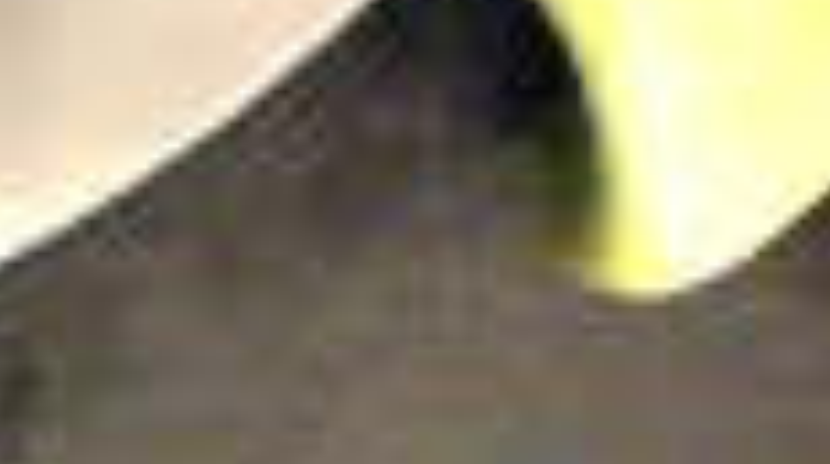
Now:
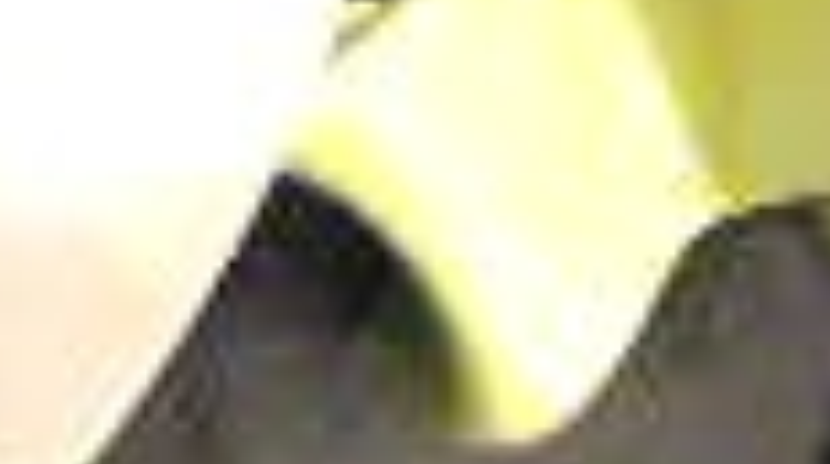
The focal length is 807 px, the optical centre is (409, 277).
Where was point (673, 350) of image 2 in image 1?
[810, 264]
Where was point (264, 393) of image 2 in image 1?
[397, 160]
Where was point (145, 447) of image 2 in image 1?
[265, 171]
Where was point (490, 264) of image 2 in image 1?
[657, 102]
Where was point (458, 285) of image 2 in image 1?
[621, 114]
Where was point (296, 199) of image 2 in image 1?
out of view
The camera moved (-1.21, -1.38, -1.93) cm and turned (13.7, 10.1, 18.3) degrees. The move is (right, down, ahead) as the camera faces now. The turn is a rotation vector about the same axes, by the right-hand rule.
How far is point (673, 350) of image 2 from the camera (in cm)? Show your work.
Same point in image 1: (810, 264)
Lens distortion: too large to triangulate
Estimated depth ≈ 181.9 cm
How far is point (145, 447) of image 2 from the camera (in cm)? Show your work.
Same point in image 1: (265, 171)
Lens distortion: too large to triangulate
Estimated depth ≈ 105.9 cm
